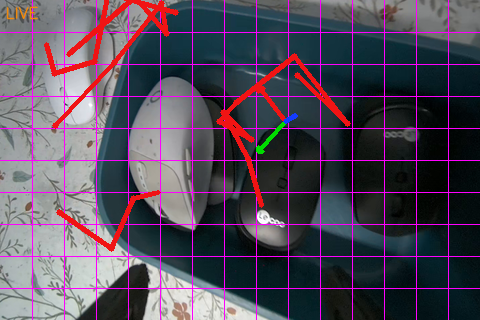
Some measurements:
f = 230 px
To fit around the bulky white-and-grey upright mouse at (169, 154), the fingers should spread 0.059 m.
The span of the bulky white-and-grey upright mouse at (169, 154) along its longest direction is 0.097 m.
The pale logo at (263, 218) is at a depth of 0.165 m.
